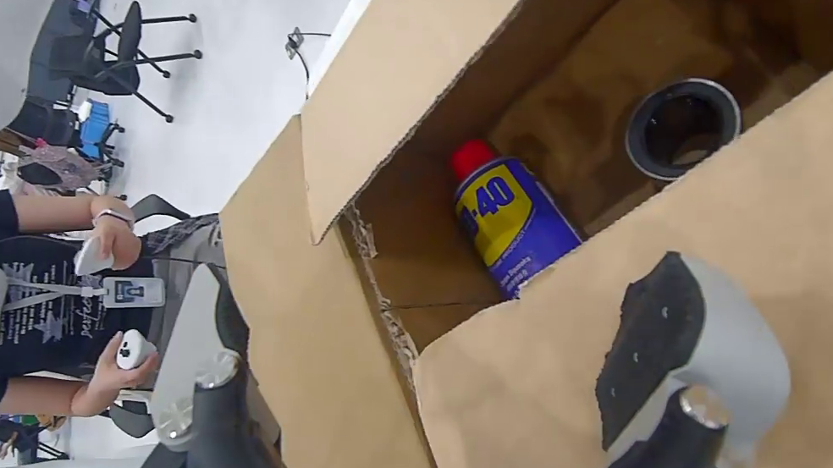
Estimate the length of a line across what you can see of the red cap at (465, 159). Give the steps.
Real size: about 3.4 cm
Endpoints: (452, 169), (490, 144)
Size in pixels = sqrt((490 - 452)^2 + (169 - 144)^2) = 45 px
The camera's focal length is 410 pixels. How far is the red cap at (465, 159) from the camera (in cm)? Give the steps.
Depth = focal length * real size / size in pixels = 410 * 3.4 / 45 = 31.0 cm
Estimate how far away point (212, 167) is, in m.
2.248
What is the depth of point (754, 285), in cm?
9.9
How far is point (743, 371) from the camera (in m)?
0.072
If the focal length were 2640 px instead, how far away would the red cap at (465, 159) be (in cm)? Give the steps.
Depth = focal length * real size / size in pixels = 2640 * 3.4 / 45 = 199.5 cm
